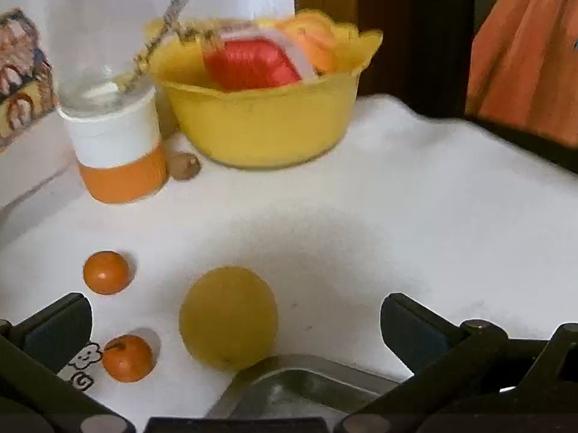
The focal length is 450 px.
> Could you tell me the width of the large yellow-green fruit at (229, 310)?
approximately 2.1 inches
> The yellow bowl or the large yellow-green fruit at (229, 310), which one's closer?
the large yellow-green fruit
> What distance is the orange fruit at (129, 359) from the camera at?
approximately 9.2 inches
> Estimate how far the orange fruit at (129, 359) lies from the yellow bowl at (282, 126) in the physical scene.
approximately 8.2 inches
